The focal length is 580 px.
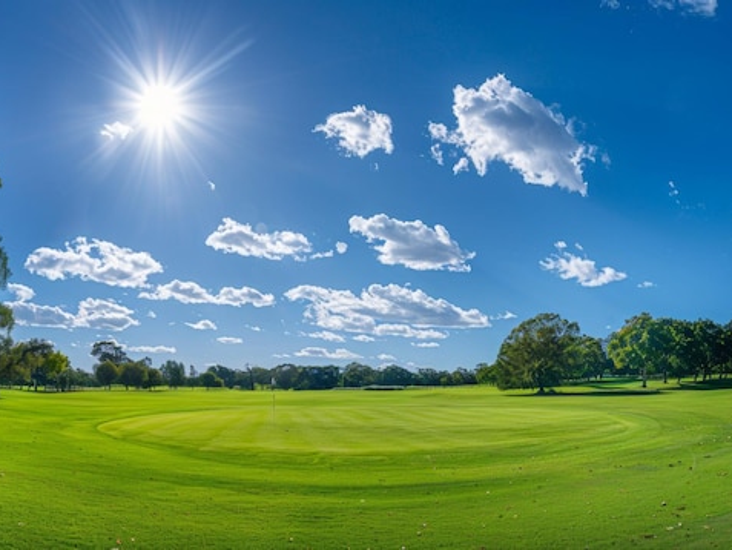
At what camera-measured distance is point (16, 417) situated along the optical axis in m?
46.7

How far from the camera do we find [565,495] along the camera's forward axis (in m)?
18.3

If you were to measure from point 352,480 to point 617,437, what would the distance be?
1872 cm

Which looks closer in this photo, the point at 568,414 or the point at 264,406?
the point at 568,414

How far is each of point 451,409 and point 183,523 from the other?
4908 centimetres

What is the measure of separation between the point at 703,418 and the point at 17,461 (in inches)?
1647

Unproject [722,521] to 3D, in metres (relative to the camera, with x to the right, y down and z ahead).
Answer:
(8.21, 5.70, 14.08)

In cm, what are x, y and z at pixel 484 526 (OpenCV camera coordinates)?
(292, 626, 1477)

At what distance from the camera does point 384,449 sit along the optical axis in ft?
96.3

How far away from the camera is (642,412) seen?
1993 inches

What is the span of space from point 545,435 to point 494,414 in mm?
17976

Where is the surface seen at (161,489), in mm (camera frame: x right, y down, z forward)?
(-6601, 6915, 18404)

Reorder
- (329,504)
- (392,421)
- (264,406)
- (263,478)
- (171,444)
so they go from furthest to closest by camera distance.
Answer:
1. (264,406)
2. (392,421)
3. (171,444)
4. (263,478)
5. (329,504)

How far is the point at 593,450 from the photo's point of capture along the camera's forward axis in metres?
28.1

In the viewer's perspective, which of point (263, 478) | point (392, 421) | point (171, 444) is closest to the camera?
point (263, 478)

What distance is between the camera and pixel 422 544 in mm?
13218

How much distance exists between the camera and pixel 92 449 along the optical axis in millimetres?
27666

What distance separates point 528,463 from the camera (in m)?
25.1

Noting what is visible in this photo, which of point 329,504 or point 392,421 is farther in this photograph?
point 392,421

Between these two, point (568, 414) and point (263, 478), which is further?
point (568, 414)

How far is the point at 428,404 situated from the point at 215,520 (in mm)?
64164

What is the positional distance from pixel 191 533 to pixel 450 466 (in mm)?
13646

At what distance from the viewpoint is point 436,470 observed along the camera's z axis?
23289 millimetres
